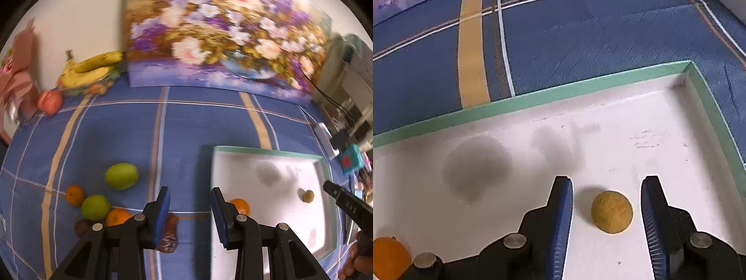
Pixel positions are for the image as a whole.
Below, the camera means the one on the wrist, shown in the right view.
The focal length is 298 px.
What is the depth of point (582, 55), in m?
0.246
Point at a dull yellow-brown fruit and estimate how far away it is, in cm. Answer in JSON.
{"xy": [612, 210], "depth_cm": 16.7}
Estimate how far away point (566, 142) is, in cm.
21.2
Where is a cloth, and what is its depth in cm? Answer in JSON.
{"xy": [606, 28], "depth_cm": 26.2}
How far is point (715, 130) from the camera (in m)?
0.195
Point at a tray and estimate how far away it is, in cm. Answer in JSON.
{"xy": [528, 100], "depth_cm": 20.5}
